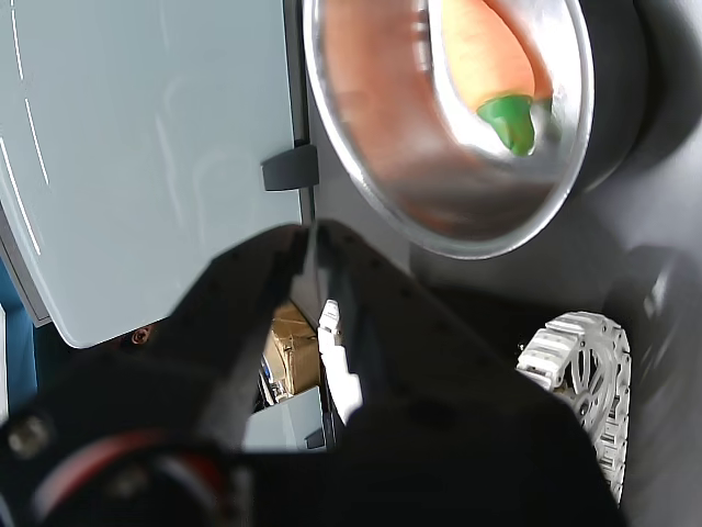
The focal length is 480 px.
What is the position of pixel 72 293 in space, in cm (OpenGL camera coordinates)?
(-32.7, -3.3, -50.4)

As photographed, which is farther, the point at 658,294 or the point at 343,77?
the point at 343,77

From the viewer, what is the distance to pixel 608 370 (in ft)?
0.881

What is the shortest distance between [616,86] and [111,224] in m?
0.514

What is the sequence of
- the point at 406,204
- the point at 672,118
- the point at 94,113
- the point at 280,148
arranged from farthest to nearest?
the point at 280,148, the point at 94,113, the point at 406,204, the point at 672,118

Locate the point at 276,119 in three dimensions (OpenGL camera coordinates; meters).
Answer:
(-0.076, 0.178, -0.546)

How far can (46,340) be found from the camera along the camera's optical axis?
326.4 centimetres

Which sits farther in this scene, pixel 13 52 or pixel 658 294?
pixel 13 52

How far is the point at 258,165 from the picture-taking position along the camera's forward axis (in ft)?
1.852

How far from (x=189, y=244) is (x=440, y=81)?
1.219 ft

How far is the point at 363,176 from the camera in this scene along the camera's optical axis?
0.309 metres

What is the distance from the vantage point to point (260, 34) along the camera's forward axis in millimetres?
481

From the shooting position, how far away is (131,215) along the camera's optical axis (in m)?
0.508

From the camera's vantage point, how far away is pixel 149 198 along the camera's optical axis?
1.675ft

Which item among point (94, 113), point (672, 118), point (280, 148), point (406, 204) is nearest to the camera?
point (672, 118)

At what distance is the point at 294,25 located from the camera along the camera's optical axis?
474 mm

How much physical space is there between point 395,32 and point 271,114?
264 millimetres

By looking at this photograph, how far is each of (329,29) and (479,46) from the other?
10.3 cm

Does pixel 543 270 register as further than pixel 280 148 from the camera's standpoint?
No

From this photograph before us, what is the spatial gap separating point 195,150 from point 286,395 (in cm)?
49.1

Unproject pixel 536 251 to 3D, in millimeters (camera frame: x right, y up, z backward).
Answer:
(143, 11, -321)

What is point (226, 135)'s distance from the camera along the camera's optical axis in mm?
524

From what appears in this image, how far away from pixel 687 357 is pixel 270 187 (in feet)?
1.585
